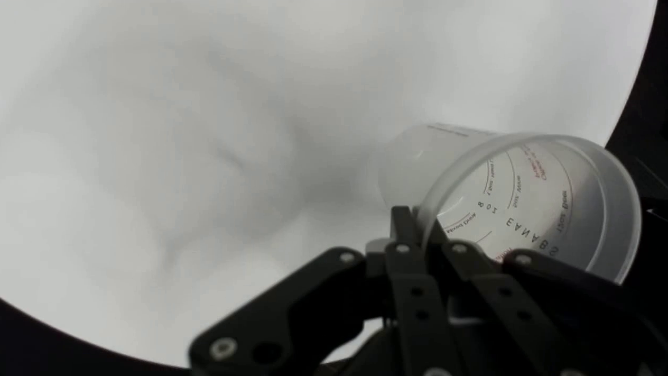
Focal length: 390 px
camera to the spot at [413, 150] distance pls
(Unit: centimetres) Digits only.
25
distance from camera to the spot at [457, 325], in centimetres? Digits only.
9
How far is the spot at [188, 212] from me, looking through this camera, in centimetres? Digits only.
31
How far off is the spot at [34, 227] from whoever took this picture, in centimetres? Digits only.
32
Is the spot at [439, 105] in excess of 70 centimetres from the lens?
no
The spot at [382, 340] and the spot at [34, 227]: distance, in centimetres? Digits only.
34
